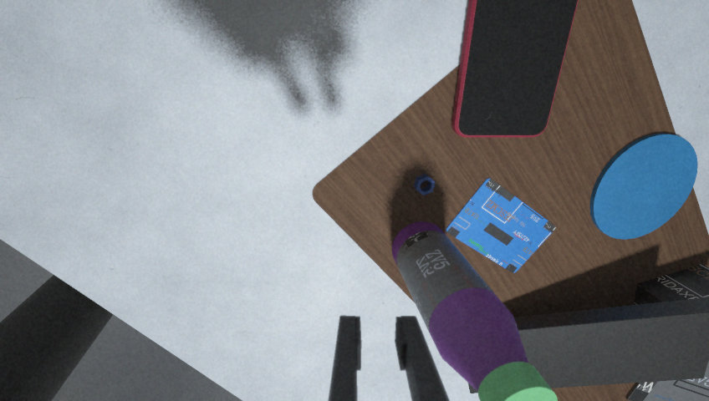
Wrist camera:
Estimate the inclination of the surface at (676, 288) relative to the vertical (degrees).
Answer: 0°
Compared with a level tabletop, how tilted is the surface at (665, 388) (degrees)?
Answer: 22°
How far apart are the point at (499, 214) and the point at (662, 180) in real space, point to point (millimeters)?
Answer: 143 mm
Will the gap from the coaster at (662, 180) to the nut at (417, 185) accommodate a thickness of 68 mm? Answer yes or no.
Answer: yes
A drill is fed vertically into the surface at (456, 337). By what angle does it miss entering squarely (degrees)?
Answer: 71°
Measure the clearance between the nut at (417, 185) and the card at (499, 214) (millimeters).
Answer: 34 mm
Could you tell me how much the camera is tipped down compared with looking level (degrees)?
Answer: 66°
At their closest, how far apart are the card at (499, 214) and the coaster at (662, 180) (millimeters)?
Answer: 32 mm
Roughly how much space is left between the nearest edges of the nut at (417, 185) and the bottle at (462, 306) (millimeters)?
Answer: 25 mm
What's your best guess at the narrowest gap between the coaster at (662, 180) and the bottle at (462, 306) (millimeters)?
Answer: 128 mm
